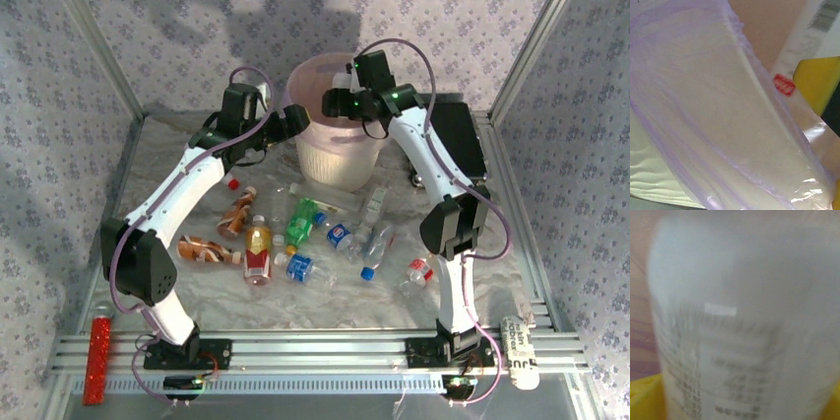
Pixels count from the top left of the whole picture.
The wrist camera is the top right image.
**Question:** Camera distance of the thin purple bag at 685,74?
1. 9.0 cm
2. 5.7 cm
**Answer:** 1.

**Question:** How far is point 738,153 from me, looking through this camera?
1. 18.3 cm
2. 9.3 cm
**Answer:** 2.

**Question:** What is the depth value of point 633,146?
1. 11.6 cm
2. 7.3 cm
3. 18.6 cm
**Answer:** 3.

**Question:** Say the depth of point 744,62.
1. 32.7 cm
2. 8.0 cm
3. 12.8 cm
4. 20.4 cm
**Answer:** 2.

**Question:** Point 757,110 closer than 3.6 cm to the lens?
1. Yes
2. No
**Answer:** 2.

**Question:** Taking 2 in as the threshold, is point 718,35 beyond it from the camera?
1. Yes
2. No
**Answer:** 1.

